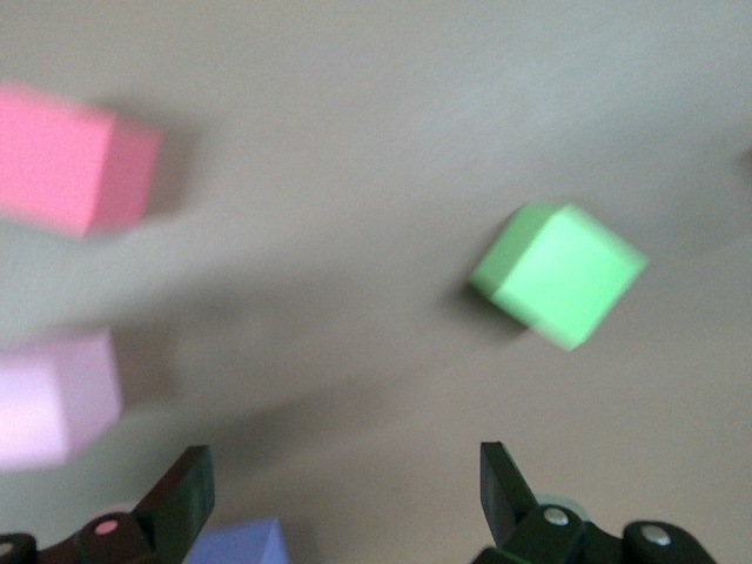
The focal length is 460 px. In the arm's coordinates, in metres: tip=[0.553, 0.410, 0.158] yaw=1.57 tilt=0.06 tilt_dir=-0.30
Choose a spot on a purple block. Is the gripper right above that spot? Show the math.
Purple block: at (254, 541)
Where the gripper would land: (364, 330)
Gap right in the picture ≈ -0.080 m
Gap up in the picture ≈ -0.144 m
Picture right, in the arm's axes = (cos(yaw), sin(yaw)) = (cos(1.57), sin(1.57)) = (0.001, 1.000)
Picture up, in the arm's axes = (-sin(yaw), cos(yaw)) = (-1.000, 0.001)
Move = gap right × picture right + gap up × picture up = -0.080 × (0.001, 1.000) + (-0.144) × (-1.000, 0.001) = (0.144, -0.080) m
Goal = tip + move = (0.553, 0.410) + (0.144, -0.080) = (0.697, 0.330) m
Length of the move = √(0.144² + (-0.080)²) = 0.165 m
Lined up (within 0.02 m)? 0.165 ≥ 0.02, so no
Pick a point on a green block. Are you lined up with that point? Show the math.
Green block: at (557, 270)
Where the gripper would land: (364, 330)
Gap right in the picture ≈ 0.110 m
Gap up in the picture ≈ 0.050 m
Picture right, in the arm's axes = (cos(yaw), sin(yaw)) = (cos(1.57), sin(1.57)) = (0.001, 1.000)
Picture up, in the arm's axes = (-sin(yaw), cos(yaw)) = (-1.000, 0.001)
Move = gap right × picture right + gap up × picture up = 0.110 × (0.001, 1.000) + 0.050 × (-1.000, 0.001) = (-0.050, 0.110) m
Goal = tip + move = (0.553, 0.410) + (-0.050, 0.110) = (0.503, 0.520) m
Length of the move = √((-0.050)² + 0.110²) = 0.121 m
Lined up (within 0.02 m)? 0.121 ≥ 0.02, so no
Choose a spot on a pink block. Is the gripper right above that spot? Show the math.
Pink block: at (61, 400)
Where the gripper would land: (364, 330)
Gap right in the picture ≈ -0.182 m
Gap up in the picture ≈ -0.026 m
Picture right, in the arm's axes = (cos(yaw), sin(yaw)) = (cos(1.57), sin(1.57)) = (0.001, 1.000)
Picture up, in the arm's axes = (-sin(yaw), cos(yaw)) = (-1.000, 0.001)
Move = gap right × picture right + gap up × picture up = -0.182 × (0.001, 1.000) + (-0.026) × (-1.000, 0.001) = (0.026, -0.182) m
Goal = tip + move = (0.553, 0.410) + (0.026, -0.182) = (0.579, 0.228) m
Length of the move = √(0.026² + (-0.182)²) = 0.184 m
Lined up (within 0.02 m)? 0.184 ≥ 0.02, so no
